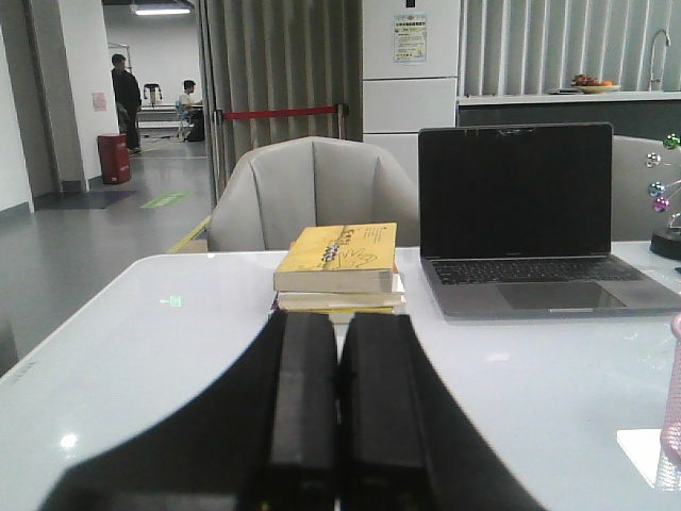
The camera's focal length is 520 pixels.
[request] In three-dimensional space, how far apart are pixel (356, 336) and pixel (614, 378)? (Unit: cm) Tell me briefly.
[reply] Taking depth into account, pixel (356, 336) and pixel (614, 378) are 48.9cm apart.
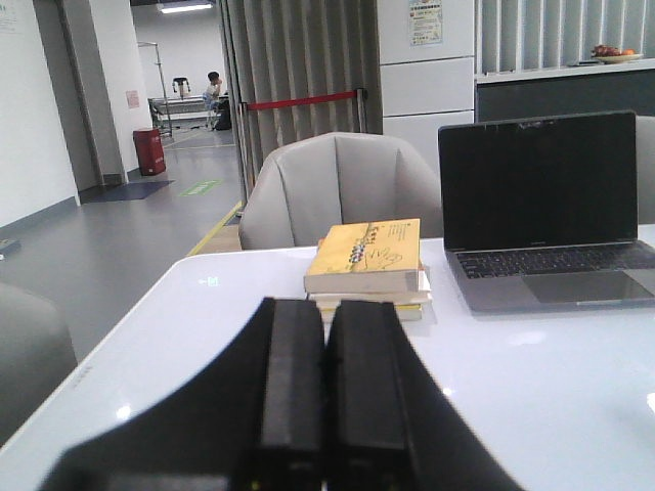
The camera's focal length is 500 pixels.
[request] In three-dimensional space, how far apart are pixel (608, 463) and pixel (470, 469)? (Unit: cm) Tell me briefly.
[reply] Taking depth into account, pixel (608, 463) and pixel (470, 469) are 40.4cm apart.
